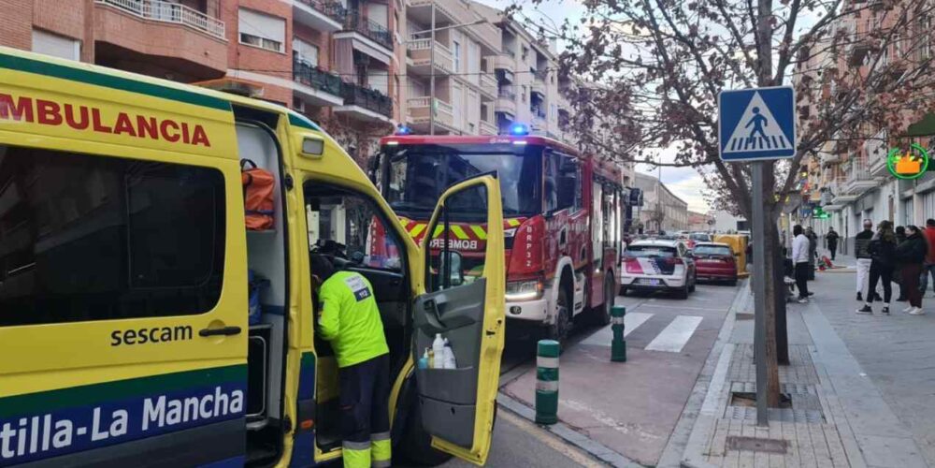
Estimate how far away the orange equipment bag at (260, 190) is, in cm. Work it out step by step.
Edge pixels: (250, 159), (253, 231)
Real span ≈ 37.8 cm
Span in the image = √((253 - 250)² + (231 - 159)²) = 72 px
Focal length ≈ 720 px
Distance from the camera = focal length × real span / span in the image = 720 × 37.8 / 72 = 378.0 cm
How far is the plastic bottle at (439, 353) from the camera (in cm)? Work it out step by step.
Edge pixels: (439, 333), (437, 368)
Real span ≈ 22.0 cm
Span in the image = √((439 - 437)² + (368 - 333)²) = 35 px
Distance from the camera = focal length × real span / span in the image = 720 × 22.0 / 35 = 452.6 cm
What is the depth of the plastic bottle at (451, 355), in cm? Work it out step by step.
Edge pixels: (447, 338), (448, 368)
Real span ≈ 18.9 cm
Span in the image = √((448 - 447)² + (368 - 338)²) = 30 px
Distance from the camera = focal length × real span / span in the image = 720 × 18.9 / 30 = 453.6 cm
